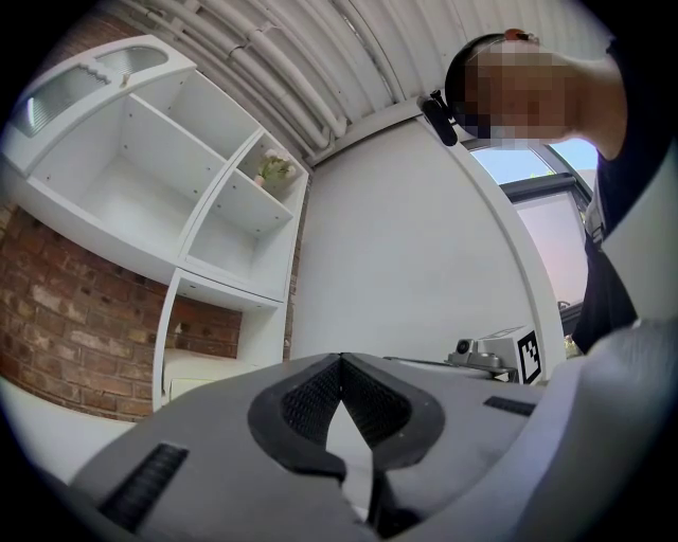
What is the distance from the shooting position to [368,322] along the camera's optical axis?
695mm

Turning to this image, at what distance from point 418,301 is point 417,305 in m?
0.02

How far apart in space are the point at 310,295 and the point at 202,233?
62.3 centimetres

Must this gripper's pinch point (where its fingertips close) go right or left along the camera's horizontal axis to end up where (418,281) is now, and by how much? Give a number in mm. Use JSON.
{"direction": "right", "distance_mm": 333}

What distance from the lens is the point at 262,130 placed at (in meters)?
0.53

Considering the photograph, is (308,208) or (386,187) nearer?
(386,187)

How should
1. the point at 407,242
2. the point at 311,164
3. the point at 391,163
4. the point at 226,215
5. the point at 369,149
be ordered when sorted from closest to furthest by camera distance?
1. the point at 226,215
2. the point at 407,242
3. the point at 391,163
4. the point at 369,149
5. the point at 311,164

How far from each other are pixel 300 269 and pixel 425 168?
41.46 inches

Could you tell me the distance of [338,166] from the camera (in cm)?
138.0

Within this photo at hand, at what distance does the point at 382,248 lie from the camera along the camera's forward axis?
2.628ft

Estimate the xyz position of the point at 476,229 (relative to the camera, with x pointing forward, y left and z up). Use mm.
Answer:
(583, -614, 192)

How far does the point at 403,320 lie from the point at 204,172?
0.92 meters

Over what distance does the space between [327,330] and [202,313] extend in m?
0.56

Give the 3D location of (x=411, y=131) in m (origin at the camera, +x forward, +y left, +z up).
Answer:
(1.067, -0.626, 1.225)

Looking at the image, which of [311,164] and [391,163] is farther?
[311,164]

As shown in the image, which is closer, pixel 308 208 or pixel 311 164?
pixel 308 208

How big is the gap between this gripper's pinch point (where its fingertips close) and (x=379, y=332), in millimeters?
603

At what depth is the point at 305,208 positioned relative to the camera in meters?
1.31

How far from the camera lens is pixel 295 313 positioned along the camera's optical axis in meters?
0.93

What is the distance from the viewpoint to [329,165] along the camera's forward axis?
147.8 centimetres

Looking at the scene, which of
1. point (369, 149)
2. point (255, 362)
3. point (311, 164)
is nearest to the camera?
point (255, 362)

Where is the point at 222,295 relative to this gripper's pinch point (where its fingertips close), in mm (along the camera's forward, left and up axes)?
(253, 314, -10)

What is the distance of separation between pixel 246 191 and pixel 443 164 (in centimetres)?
108.9

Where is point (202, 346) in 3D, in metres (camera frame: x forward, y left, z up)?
(0.468, 0.522, -0.288)

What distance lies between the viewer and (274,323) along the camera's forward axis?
0.45 m

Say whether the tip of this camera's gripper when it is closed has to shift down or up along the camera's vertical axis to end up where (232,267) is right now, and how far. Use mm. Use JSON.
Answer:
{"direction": "up", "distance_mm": 71}

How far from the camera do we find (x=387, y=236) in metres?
0.81
